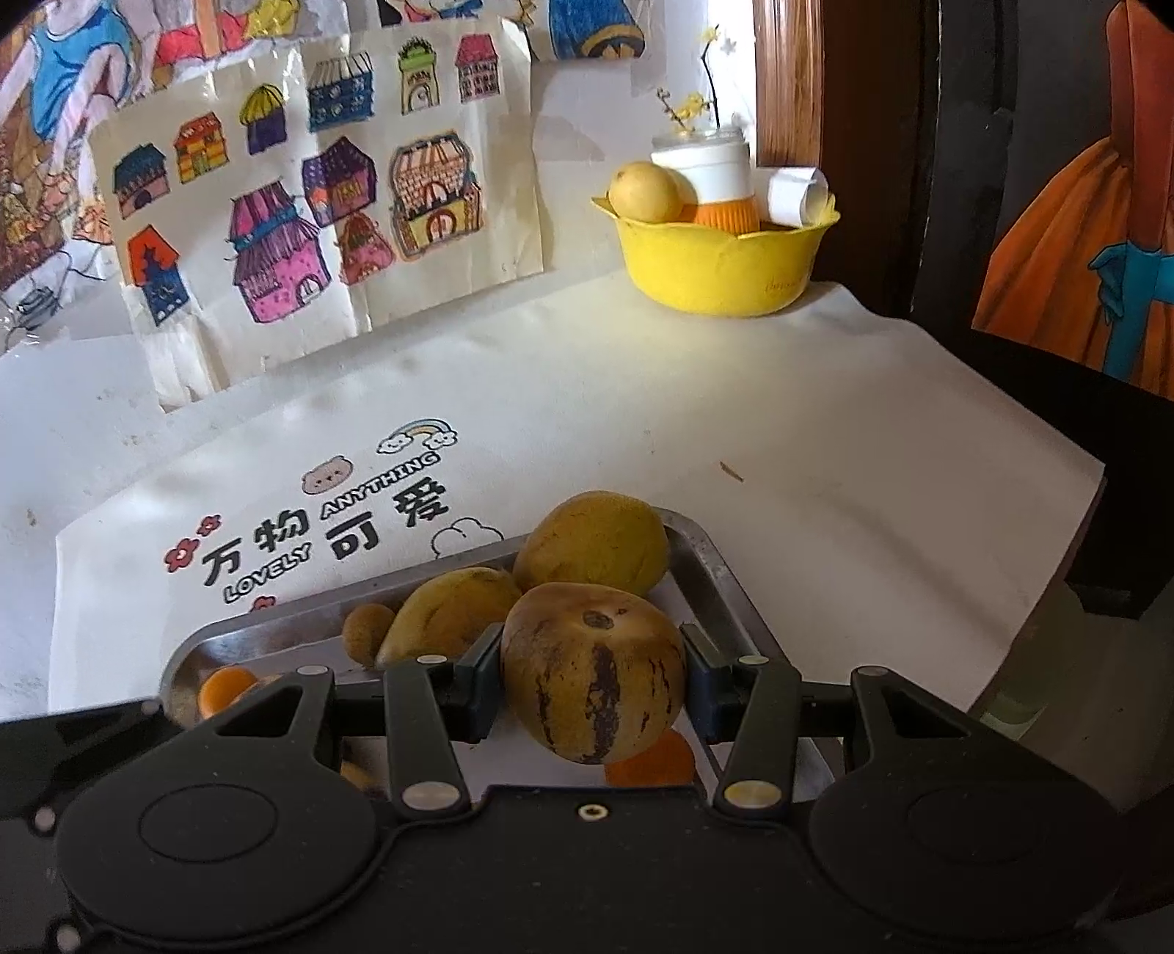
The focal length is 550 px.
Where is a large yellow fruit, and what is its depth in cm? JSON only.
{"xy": [593, 664], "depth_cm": 11.0}
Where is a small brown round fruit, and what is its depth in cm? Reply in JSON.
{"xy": [365, 627], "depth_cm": 23.6}
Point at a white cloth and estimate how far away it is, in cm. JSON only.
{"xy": [894, 514], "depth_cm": 28.3}
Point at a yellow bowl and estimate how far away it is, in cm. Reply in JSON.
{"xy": [687, 266], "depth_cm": 39.8}
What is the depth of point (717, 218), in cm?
39.1
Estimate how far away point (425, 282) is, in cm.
43.7
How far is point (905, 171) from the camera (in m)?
0.49
